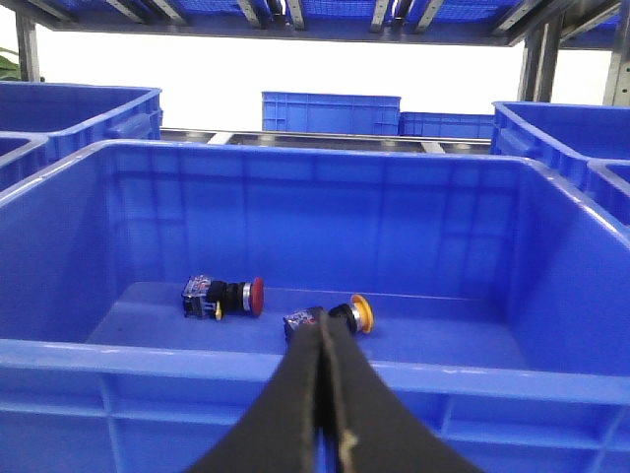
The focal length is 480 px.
Input: Camera-to-point (556, 150) range?
Output: Approximately 52.9 centimeters.
Input: Judge whether point (271, 101) lies more than 60 centimeters away from the camera.
Output: Yes.
Input: Could you figure out which of point (375, 323) and point (221, 136) is farther away?
Output: Point (221, 136).
Input: Point (146, 22) and point (64, 148): which is further from the camera?
Output: Point (146, 22).
Input: I'd like the distance from the camera to point (409, 402).
Output: Approximately 19.3 centimeters.
